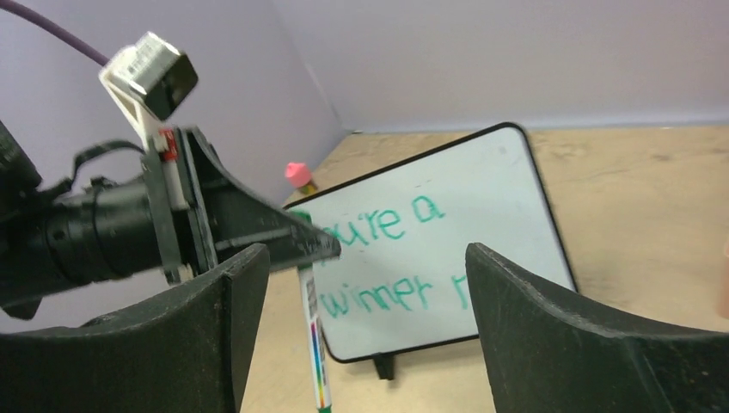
the depth at the point at column 555, row 137? Measure in inches. Answer in JSON.
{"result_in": 24.6}
please estimate depth for the point at column 539, row 298
Measure in inches. Answer in JSON.
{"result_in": 3.6}
Report the depth value at the point at column 424, row 211. Measure in inches. Answer in JSON.
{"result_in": 15.9}
Estimate the real-world distance between the point at column 455, row 347 and the point at column 705, row 58. Measure in inches. Answer in JSON.
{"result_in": 19.3}
The point at column 455, row 347: more than 10 inches from the lens or not? Answer in JSON.
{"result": true}
How far does the point at column 512, row 165 lie from the point of view of this shot? Measure in inches. Answer in JSON.
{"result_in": 14.5}
Which is closer: the point at column 575, row 395, the point at column 705, row 58? Answer in JSON.
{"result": "point at column 575, row 395"}
How far apart are the point at column 512, row 165 and the point at column 575, row 395 in real space, point to point? Measure in inches. Answer in JSON.
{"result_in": 12.8}
